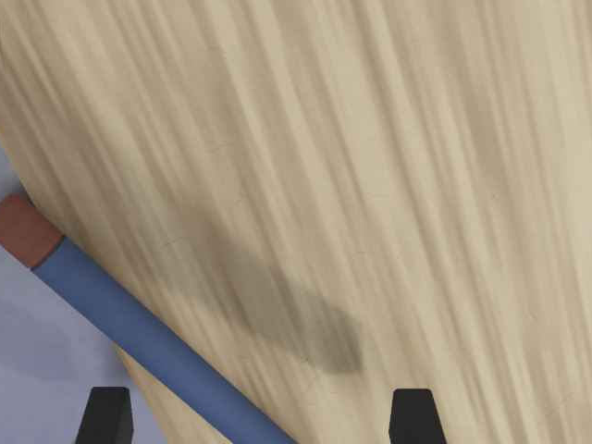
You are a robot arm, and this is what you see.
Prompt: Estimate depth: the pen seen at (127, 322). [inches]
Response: 6.0 inches

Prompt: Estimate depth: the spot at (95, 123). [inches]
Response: 5.6 inches

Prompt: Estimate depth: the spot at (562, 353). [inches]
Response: 6.9 inches

